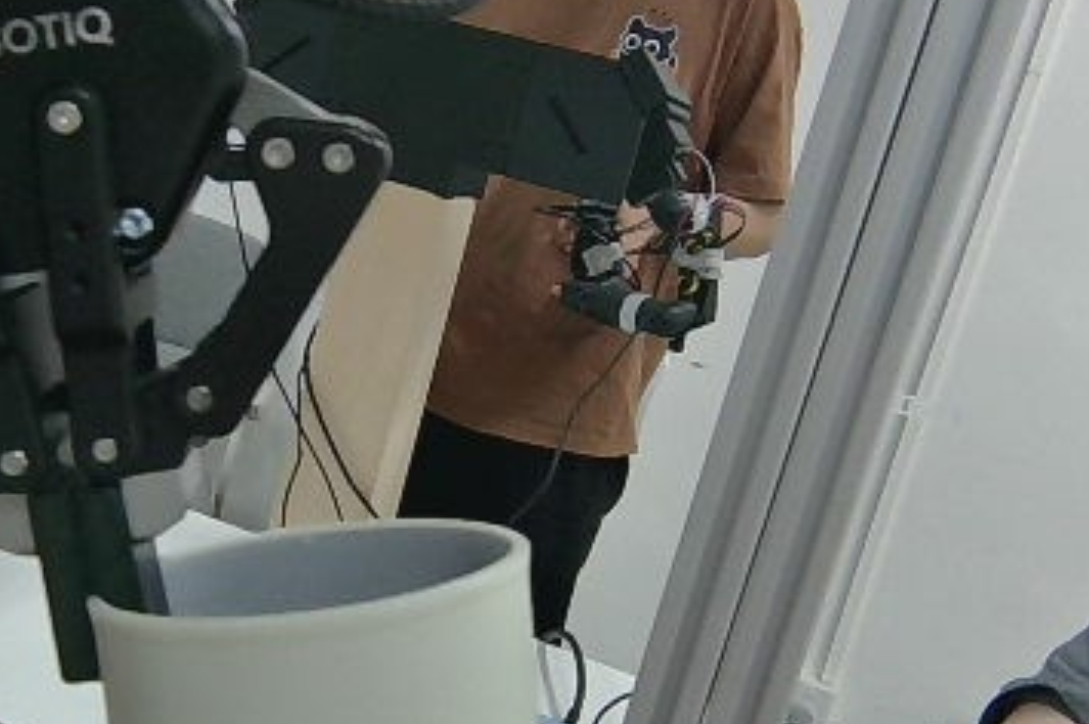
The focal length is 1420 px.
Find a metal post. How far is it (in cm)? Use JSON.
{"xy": [823, 403], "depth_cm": 56.0}
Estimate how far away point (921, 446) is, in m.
2.37
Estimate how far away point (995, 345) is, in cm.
231.4
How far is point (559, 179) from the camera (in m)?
1.22
